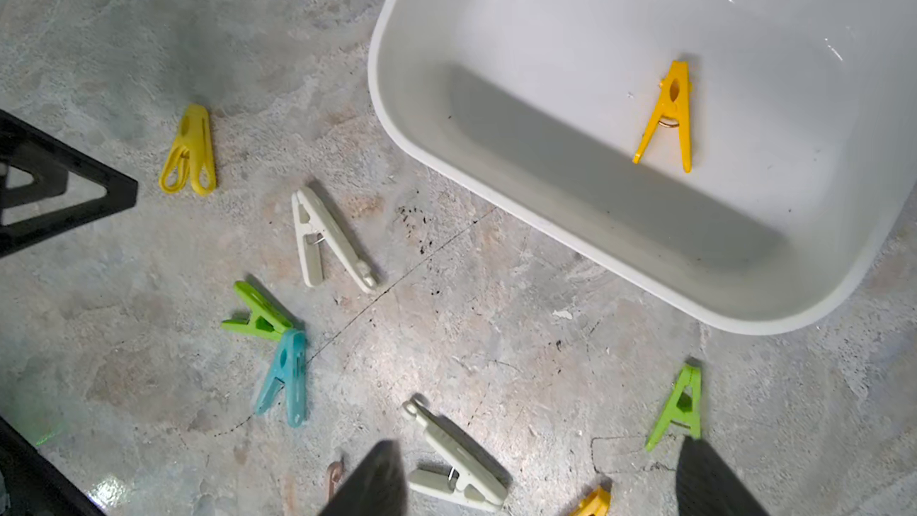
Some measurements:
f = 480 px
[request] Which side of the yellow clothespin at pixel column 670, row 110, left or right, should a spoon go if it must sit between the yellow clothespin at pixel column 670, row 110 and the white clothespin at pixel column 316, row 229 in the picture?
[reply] left
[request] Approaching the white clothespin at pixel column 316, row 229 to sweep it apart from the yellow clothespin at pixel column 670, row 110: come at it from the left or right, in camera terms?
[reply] right
